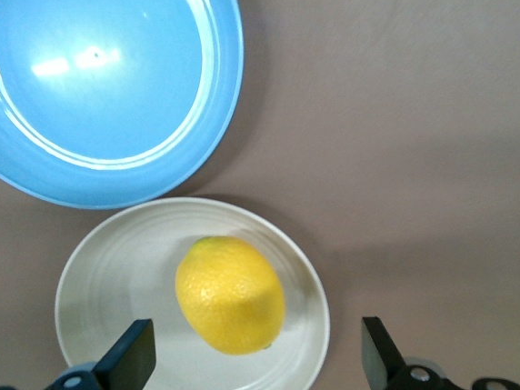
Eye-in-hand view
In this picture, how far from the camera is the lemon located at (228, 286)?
Around 0.215 metres.

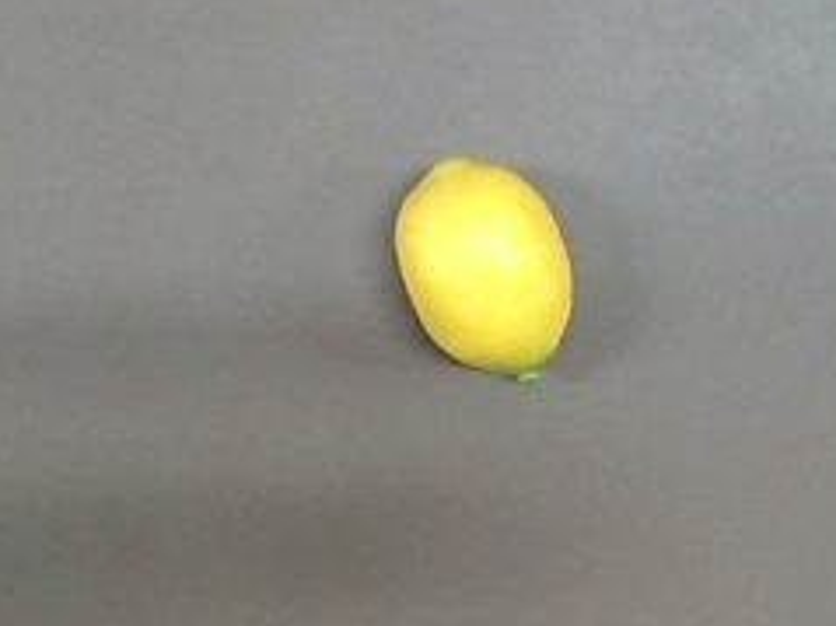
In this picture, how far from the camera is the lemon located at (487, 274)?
Around 0.501 metres.

